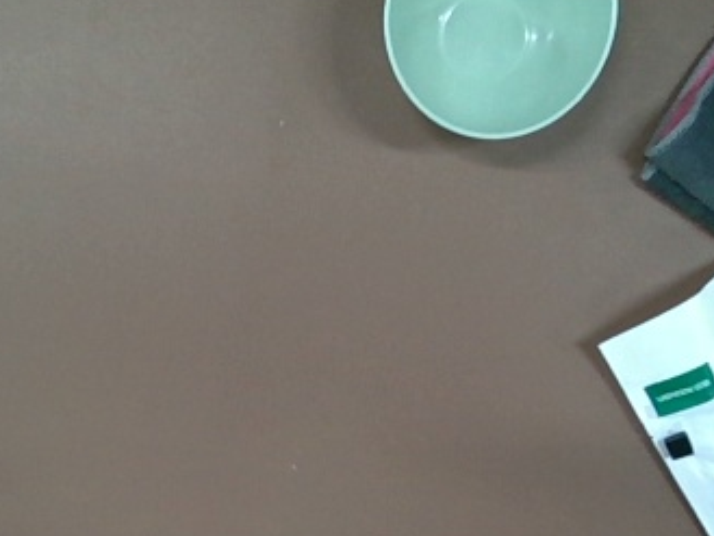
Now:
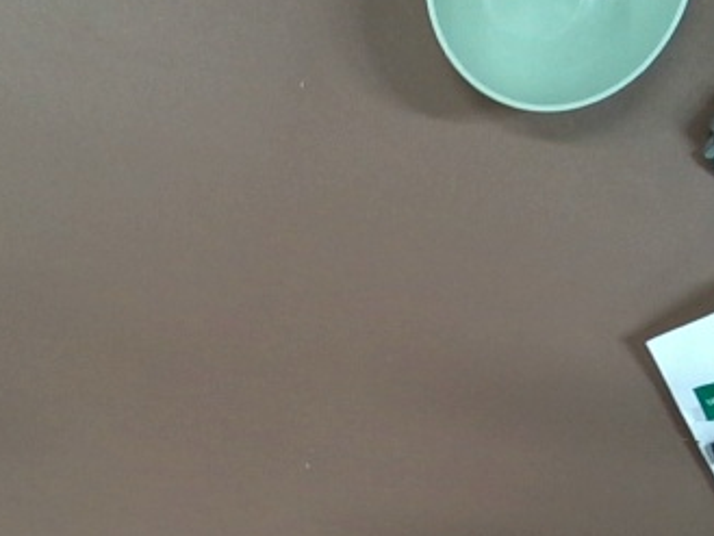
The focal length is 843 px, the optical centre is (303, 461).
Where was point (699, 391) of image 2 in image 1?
[649, 390]
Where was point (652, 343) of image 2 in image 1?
[603, 346]
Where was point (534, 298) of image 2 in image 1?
[496, 308]
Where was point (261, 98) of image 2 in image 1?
[245, 135]
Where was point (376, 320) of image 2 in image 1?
[353, 331]
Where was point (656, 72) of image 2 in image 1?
[594, 106]
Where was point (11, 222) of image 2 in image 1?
[23, 249]
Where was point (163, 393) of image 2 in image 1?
[161, 402]
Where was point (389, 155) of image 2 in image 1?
[360, 183]
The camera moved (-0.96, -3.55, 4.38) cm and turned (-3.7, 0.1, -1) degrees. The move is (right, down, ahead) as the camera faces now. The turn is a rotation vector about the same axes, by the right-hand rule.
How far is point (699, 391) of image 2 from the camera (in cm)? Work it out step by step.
In image 1: (649, 390)
Lens distortion: small
Without the rotation = (649, 390) rotated by (3.7, -0.1, 1) degrees = (651, 341)
Shift in y = 341 - 391 = -50 px
Pixels from centre = 341 - 461 = -120 px
Depth = (focal length · move down - pixels from centre · move ahead) / shift = (843 · (-3.55) - (-120) · 4.38) / (-50) = (-2992.65 - (-525.6)) / (-50) = -2467.05 / (-50) = 49.3 cm
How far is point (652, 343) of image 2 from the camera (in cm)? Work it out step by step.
In image 1: (603, 346)
Lens distortion: small
Without the rotation = (603, 346) rotated by (3.7, -0.1, 1) degrees = (607, 295)
Shift in y = 295 - 343 = -48 px
Pixels from centre = 295 - 461 = -166 px
Depth = (focal length · move down - pixels from centre · move ahead) / shift = (843 · (-3.55) - (-166) · 4.38) / (-48) = (-2992.65 - (-727.08)) / (-48) = -2265.57 / (-48) = 47.2 cm
